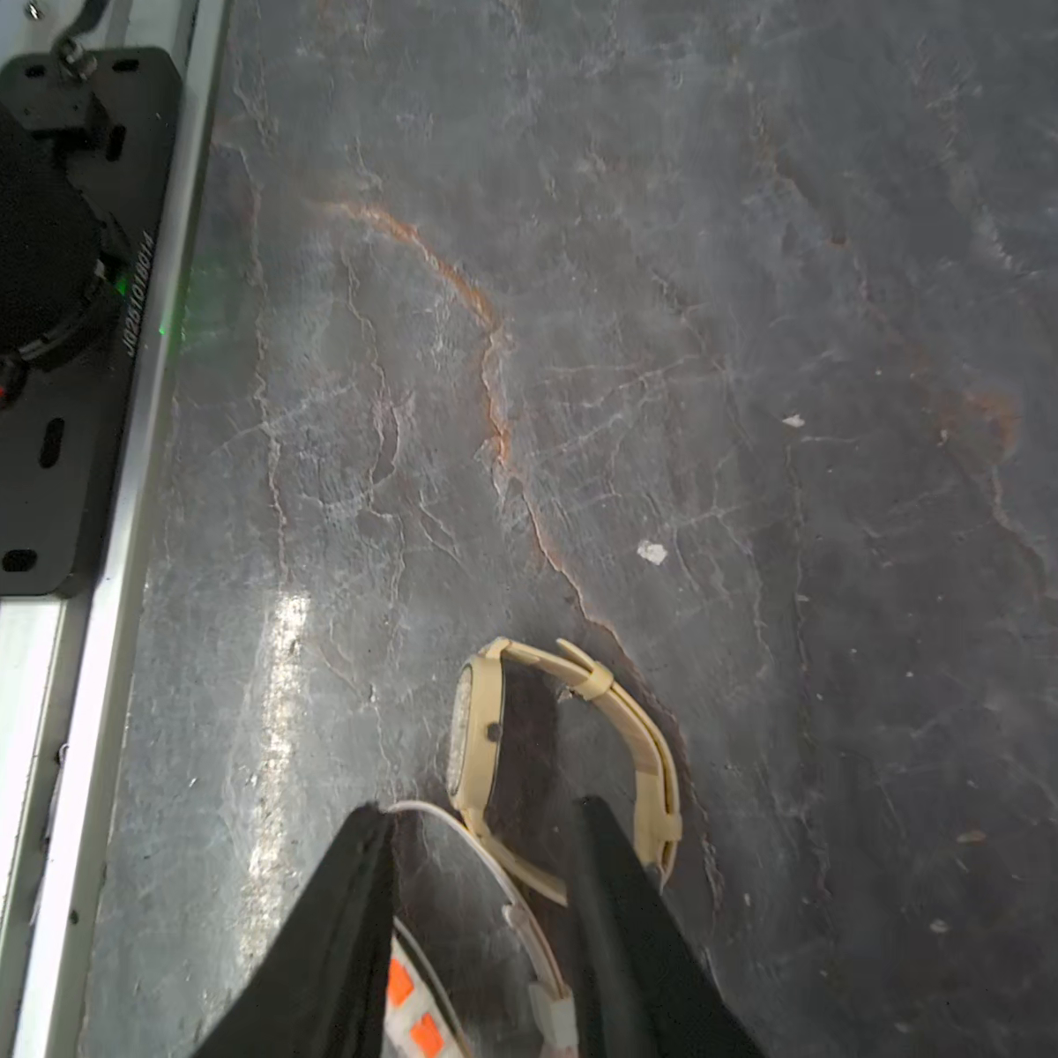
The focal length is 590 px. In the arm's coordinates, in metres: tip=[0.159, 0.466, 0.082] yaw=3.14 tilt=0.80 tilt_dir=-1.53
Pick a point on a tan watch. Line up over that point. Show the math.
Tan watch: pixel (478, 707)
Where the gripper would land: (484, 821)
Gap right in the image ≈ -0.001 m
Gap up in the image ≈ 0.023 m
Image right, in the arm's axes = (cos(yaw), sin(yaw)) = (cos(3.14), sin(3.14)) = (-1.000, 0.002)
Image up, in the arm's axes = (-sin(yaw), cos(yaw)) = (-0.002, -1.000)
Move = gap right × image right + gap up × image up = -0.001 × (-1.000, 0.002) + 0.023 × (-0.002, -1.000) = (0.001, -0.023) m
New position = tip + move = (0.159, 0.466) + (0.001, -0.023) = (0.160, 0.443) m
Length of the move = √(0.001² + (-0.023)²) = 0.023 m
Lined up already (within 0.02 m)? 0.023 ≥ 0.02, so no
